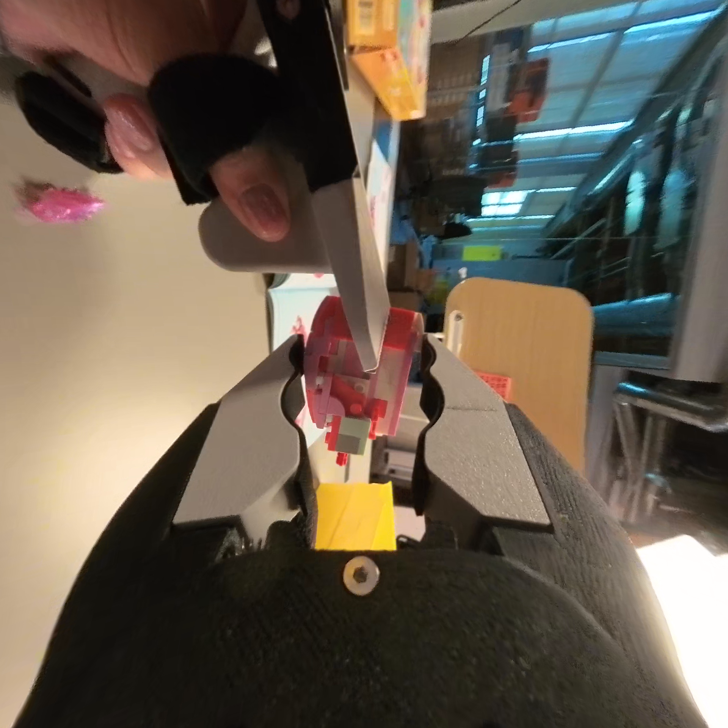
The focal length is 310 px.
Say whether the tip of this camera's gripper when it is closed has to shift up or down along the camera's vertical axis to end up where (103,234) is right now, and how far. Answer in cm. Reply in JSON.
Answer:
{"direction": "up", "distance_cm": 5.0}

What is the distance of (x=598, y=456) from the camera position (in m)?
3.522

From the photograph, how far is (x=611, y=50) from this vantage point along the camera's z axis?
3.218 meters

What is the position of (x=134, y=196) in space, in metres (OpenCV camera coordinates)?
(-0.121, -0.088, 0.161)

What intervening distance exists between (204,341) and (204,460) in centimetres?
16.3

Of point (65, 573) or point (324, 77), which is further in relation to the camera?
point (65, 573)

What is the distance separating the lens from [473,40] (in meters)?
2.792

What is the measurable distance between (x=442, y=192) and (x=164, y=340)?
410.5 cm

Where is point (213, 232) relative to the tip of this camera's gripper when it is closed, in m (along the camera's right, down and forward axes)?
(-0.052, -0.032, -0.047)

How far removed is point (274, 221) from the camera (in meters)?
0.098

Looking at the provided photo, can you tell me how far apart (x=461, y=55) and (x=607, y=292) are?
11.689ft

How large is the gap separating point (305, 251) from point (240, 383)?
49mm

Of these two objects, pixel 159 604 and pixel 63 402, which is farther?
pixel 63 402

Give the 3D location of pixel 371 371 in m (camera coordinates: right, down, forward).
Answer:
(0.003, 0.003, 0.126)

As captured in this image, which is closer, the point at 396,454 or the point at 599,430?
the point at 599,430

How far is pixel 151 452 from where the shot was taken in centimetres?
18.5

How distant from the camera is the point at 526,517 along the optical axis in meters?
0.062

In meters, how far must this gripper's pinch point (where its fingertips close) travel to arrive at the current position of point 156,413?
0.137

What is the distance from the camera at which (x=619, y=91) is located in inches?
145.74

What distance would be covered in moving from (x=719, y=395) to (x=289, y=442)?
3.309 metres

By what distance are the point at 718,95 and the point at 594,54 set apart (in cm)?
182.2

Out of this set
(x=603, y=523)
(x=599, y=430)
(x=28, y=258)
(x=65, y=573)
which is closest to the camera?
(x=603, y=523)

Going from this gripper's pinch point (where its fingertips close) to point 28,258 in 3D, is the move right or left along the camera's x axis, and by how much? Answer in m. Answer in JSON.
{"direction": "left", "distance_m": 0.137}

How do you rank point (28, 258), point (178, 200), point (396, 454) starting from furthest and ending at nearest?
point (396, 454)
point (178, 200)
point (28, 258)

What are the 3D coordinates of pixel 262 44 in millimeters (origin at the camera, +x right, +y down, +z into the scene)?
(-32, -101, 97)

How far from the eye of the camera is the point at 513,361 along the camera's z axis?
491 millimetres

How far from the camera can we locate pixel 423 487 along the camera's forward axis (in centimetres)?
7.3
